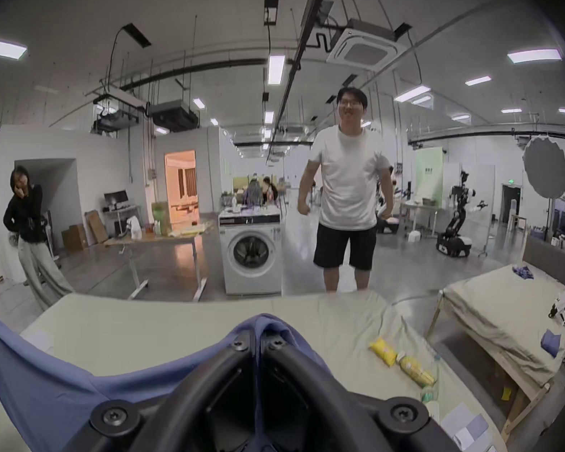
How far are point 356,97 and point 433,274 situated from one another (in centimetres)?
259.0

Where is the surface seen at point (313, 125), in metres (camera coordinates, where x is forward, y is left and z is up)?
(8.713, -1.474, 4.634)

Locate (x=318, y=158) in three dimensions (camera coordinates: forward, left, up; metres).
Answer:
(1.356, -0.252, 0.465)

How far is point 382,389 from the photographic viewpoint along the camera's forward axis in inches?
17.71

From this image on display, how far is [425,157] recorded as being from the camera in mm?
4270

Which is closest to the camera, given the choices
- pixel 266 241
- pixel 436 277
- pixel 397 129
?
pixel 266 241

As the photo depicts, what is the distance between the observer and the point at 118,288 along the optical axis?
195.2 cm

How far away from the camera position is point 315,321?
81.3cm

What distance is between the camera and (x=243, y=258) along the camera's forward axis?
6.710ft

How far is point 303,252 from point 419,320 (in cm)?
222.5

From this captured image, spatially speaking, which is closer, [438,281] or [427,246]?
[438,281]

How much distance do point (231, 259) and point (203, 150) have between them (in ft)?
17.871

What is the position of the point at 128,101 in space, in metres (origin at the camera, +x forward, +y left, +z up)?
(3.257, 3.412, 3.009)

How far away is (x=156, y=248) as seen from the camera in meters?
3.709

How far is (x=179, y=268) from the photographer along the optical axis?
2.710 m

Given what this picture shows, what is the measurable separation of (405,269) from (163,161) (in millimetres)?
7338

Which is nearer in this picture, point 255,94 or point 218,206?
point 218,206

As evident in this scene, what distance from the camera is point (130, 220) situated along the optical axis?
1.546 metres

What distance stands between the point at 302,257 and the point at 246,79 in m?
7.231

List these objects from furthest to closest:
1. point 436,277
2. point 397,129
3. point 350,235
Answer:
1. point 397,129
2. point 436,277
3. point 350,235

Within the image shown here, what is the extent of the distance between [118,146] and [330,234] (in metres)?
6.935

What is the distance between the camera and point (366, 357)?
1.944 feet

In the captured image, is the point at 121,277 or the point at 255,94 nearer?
the point at 121,277
